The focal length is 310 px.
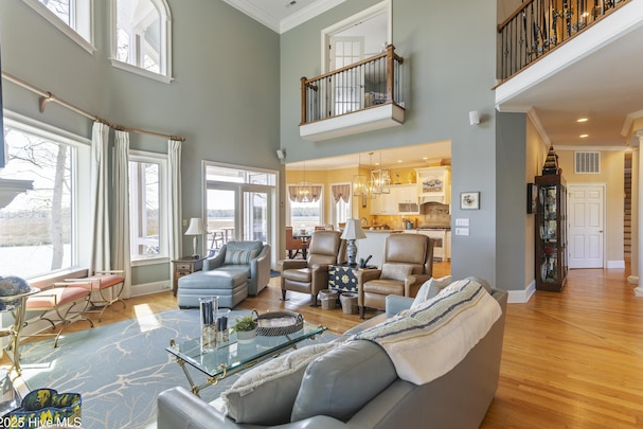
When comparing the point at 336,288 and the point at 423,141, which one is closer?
the point at 336,288

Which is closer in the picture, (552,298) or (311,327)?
(311,327)

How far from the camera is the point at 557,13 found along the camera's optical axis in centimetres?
400

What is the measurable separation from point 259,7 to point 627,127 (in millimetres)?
7408

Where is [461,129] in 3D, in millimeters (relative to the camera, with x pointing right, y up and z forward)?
(2201, 1330, 4916)

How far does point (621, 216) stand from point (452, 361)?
8.92 m

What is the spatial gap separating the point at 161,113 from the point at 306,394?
5757mm

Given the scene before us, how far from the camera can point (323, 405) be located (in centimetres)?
92

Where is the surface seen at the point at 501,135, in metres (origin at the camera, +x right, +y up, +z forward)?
(2.65, 1.17, 4.60)

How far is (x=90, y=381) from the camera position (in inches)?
97.5

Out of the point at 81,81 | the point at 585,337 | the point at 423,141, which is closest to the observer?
the point at 585,337

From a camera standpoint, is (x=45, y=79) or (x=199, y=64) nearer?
(x=45, y=79)

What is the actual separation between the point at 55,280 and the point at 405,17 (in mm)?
6602

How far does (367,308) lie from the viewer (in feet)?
13.8

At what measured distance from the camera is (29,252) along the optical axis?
149 inches

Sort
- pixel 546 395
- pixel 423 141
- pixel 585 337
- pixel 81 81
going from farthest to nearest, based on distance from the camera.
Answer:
pixel 423 141, pixel 81 81, pixel 585 337, pixel 546 395

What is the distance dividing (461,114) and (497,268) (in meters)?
2.41

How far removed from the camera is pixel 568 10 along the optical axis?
12.1ft

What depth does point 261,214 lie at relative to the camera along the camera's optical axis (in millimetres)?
7358

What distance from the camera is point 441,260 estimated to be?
28.4 ft

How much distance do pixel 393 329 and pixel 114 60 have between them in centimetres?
571

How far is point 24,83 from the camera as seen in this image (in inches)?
129

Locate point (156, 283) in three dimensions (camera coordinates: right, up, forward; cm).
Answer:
(-280, -117, 535)
